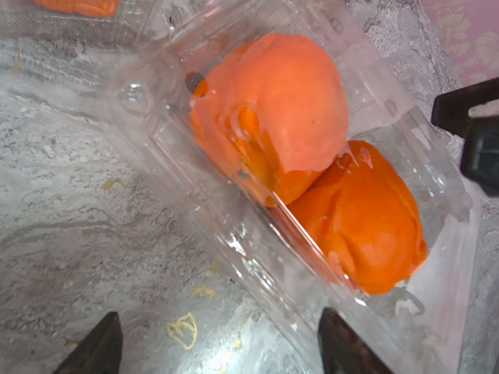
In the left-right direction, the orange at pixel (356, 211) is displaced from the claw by 62 millimeters right.
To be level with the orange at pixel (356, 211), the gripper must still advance 44 millimeters.
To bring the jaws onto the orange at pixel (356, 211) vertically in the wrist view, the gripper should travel 12 millimeters up.
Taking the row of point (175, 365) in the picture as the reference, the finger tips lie above it.
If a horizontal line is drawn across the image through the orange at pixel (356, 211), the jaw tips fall below it.
